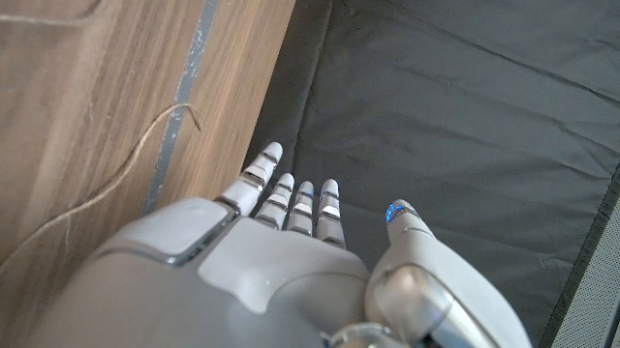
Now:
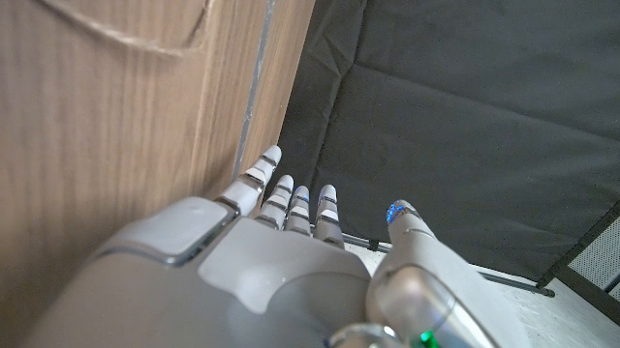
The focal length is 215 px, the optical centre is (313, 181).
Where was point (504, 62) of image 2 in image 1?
[419, 187]
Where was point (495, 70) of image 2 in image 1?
[413, 193]
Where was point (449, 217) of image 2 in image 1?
hidden
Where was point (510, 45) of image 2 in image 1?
[420, 175]
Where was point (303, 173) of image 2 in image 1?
hidden
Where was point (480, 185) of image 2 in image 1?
hidden
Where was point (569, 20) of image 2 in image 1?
[459, 158]
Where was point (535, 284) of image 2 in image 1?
out of view
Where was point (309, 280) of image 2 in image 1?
moved
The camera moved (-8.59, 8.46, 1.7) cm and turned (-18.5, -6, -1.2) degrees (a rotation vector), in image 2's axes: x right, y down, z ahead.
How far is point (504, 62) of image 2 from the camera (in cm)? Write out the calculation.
Match in image 1: (419, 187)
Lens distortion: small, but non-square pixels can throw off triangulation
Depth ≈ 42.6 cm
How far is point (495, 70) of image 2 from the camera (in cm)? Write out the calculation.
Match in image 1: (413, 193)
Lens distortion: small, but non-square pixels can throw off triangulation
Depth ≈ 43.2 cm
